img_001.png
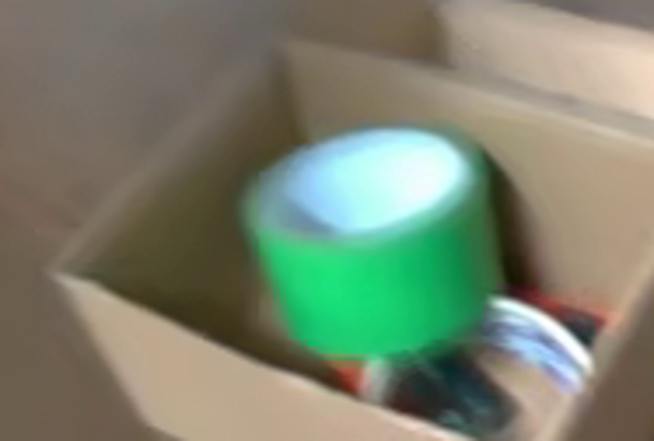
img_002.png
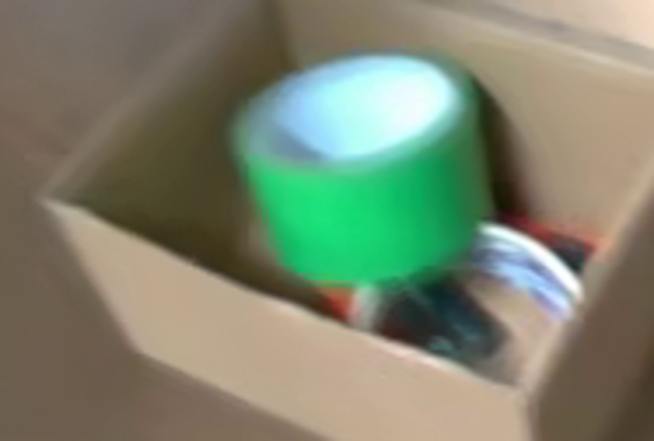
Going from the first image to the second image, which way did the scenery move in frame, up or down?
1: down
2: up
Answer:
2: up
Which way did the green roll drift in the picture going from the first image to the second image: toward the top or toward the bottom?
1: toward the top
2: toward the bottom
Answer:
1: toward the top
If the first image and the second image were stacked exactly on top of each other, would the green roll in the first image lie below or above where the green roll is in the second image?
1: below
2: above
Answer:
1: below
